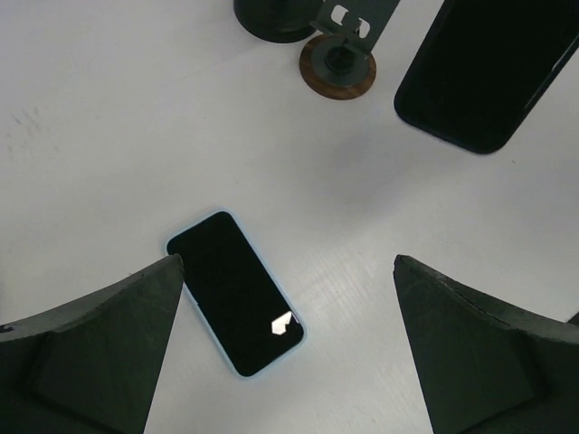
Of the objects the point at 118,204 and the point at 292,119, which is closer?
the point at 118,204

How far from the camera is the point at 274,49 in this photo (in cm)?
42.0

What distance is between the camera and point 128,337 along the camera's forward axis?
0.101 m

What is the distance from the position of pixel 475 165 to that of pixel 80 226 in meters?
0.423

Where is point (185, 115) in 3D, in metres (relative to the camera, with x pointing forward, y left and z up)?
(0.382, 0.114, 0.116)

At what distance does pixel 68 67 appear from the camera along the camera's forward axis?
382 millimetres

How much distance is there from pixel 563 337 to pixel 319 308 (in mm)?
282

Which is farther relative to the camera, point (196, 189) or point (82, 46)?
point (82, 46)

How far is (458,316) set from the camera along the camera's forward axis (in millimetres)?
93

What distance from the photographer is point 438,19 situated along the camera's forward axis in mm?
189

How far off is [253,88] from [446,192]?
0.804 ft

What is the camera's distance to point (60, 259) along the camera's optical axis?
1.064 feet

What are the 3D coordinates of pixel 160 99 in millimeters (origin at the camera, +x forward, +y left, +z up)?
(384, 142, 133)

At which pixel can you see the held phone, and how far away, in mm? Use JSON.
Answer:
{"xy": [484, 68], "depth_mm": 193}

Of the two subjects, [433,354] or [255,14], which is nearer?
[433,354]

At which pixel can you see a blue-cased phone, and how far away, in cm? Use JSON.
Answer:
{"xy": [235, 291], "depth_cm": 32.7}

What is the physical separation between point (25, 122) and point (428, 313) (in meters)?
0.421

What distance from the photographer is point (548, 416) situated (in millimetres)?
64

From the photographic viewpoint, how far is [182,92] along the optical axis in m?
0.389

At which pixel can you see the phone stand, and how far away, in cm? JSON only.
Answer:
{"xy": [337, 64], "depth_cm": 40.9}
